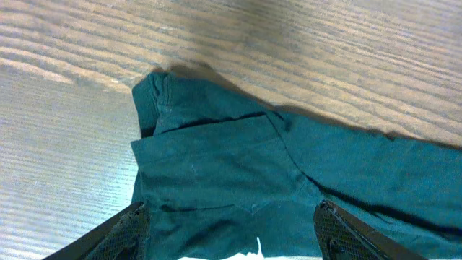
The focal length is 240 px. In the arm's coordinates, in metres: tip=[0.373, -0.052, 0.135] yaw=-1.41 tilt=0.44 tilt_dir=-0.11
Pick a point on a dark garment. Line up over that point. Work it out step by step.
Dark garment: pixel (242, 163)
Spot straight below the gripper: (214, 160)
Offset right in the picture ≈ 0.028 m
Offset up in the picture ≈ -0.003 m
Picture right, in the arm's axes = (cos(yaw), sin(yaw)) = (cos(-1.41), sin(-1.41)) = (0.160, -0.987)
Picture up, in the arm's axes = (-sin(yaw), cos(yaw)) = (0.987, 0.160)
Move = offset right · picture right + offset up · picture up = 0.028 · (0.160, -0.987) + (-0.003) · (0.987, 0.160) = (0.002, -0.028) m
Target = tip + move = (0.373, -0.052) + (0.002, -0.028) = (0.375, -0.080) m
Distance to move = √(0.002² + (-0.028)²) = 0.028 m
Already lined up (within 0.02 m)? 0.028 ≥ 0.02, so no
